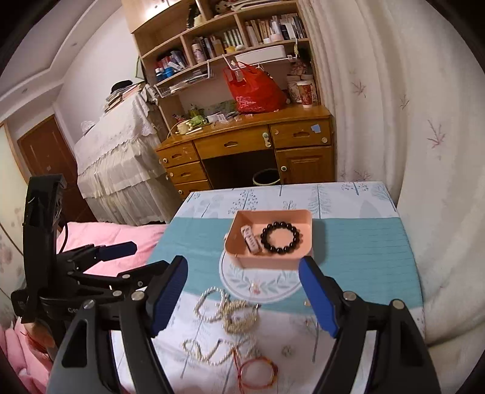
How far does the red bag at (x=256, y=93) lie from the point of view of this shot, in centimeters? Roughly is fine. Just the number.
93
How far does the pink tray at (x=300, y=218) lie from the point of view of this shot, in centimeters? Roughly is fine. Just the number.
41
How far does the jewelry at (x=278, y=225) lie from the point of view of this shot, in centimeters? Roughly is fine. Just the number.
43
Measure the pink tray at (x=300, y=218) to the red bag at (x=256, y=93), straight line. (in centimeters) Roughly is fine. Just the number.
87
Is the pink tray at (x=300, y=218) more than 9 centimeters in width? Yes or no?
yes
